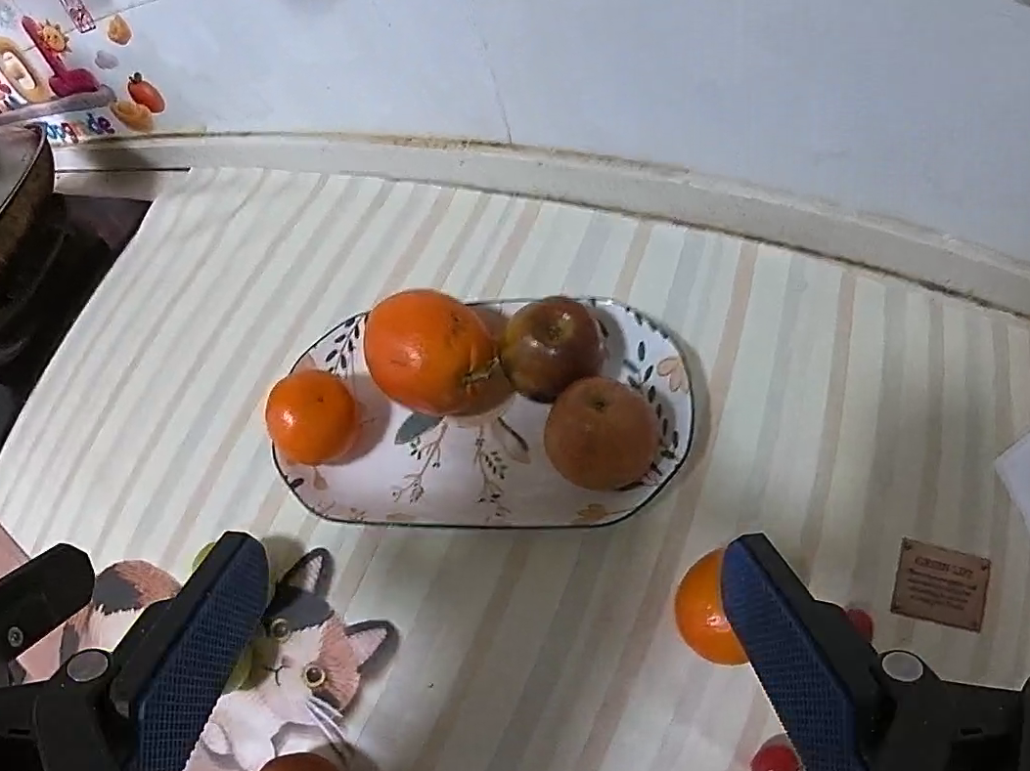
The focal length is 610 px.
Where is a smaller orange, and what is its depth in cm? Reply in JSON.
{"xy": [308, 416], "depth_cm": 36.2}
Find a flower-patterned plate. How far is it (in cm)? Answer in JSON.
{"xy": [411, 469], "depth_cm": 38.9}
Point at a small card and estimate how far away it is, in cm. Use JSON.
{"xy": [944, 584], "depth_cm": 28.2}
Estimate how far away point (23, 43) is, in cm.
52.6
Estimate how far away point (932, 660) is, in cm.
26.2
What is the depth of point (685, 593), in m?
0.292
